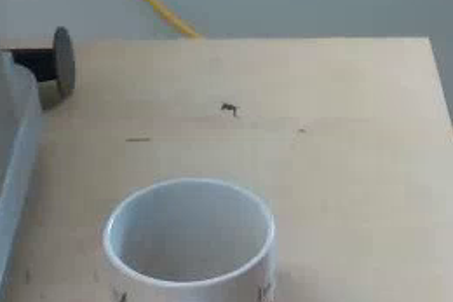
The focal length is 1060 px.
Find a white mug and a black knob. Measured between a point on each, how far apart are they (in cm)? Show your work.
White mug: at (187, 241), depth: about 56.0 cm
Black knob: at (51, 63), depth: about 76.1 cm
Gap in the image plane: about 16.7 cm
Depth gap = 76.1 - 56.0 = 20.1 cm
Total distance = sqrt(gap in the image plane^2 + depth gap^2) = sqrt(16.7^2 + 20.1^2) = 26.1 cm
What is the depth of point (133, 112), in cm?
76.0
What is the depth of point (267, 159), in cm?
71.6
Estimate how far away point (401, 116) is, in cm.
76.0
